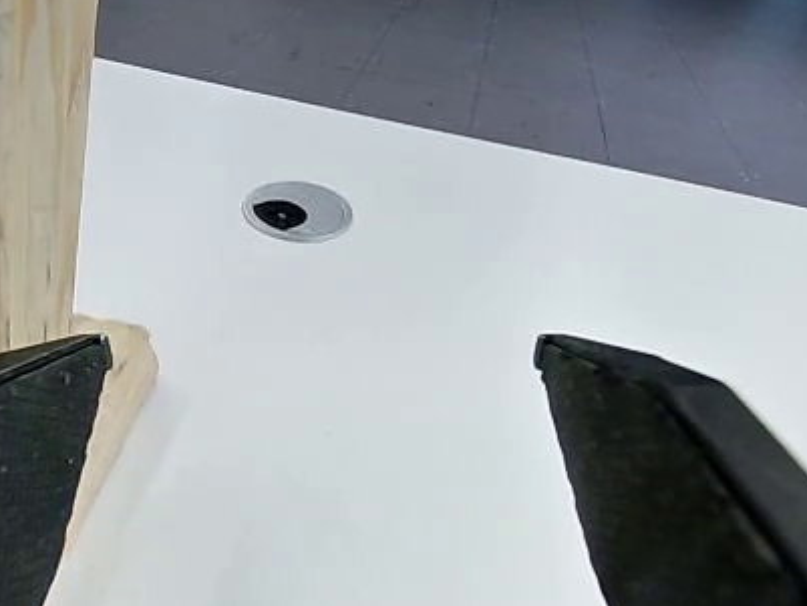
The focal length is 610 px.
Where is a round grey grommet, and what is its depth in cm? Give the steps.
Location: (294, 214)
Endpoints: (244, 212), (351, 212)
Apparent size = 351 - 244 = 107 px
Physical size ~ 5.7 cm
Distance from the camera = focal length * physical size / apparent size = 610 * 5.7 / 107 = 32.5 cm
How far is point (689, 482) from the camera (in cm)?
6.2
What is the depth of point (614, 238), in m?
0.337
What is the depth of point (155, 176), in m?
0.340
